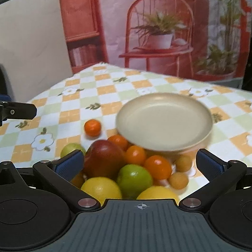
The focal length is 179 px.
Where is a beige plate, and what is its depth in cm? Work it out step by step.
Pixel: (163, 121)
Edge pixels: (115, 122), (213, 122)
Span in pixels = 213 - 115 = 98 px
Physical span ≈ 19.3 cm
Distance = focal length · physical span / span in pixels = 179 · 19.3 / 98 = 35.3 cm
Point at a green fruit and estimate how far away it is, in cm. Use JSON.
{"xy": [135, 177], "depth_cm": 21.9}
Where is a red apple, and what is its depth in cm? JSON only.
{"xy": [104, 158], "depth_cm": 22.8}
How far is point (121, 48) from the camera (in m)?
0.95
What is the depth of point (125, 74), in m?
0.63
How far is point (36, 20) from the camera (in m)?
0.98
